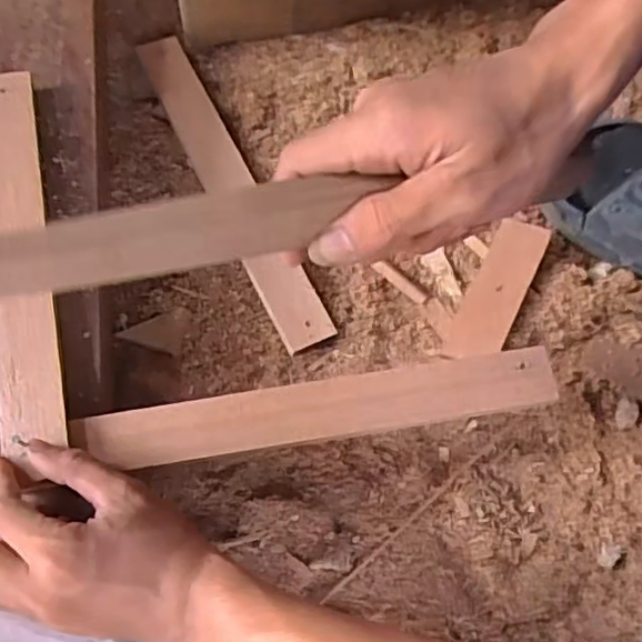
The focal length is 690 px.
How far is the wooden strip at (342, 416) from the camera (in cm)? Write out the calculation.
Edge pixels: (83, 450), (552, 373)
Actual size ≈ 28.5 cm
Size in pixels = √((552 − 83)² + (450 − 373)²) = 475 px
Distance = focal length × actual size ÷ size in pixels = 690 × 28.5 ÷ 475 = 41.4 cm
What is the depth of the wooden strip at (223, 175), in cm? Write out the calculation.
Edge pixels: (151, 42), (316, 346)
Actual size ≈ 26.3 cm
Size in pixels = √((316 − 151)² + (346 − 42)²) = 346 px
Distance = focal length × actual size ÷ size in pixels = 690 × 26.3 ÷ 346 = 52.4 cm
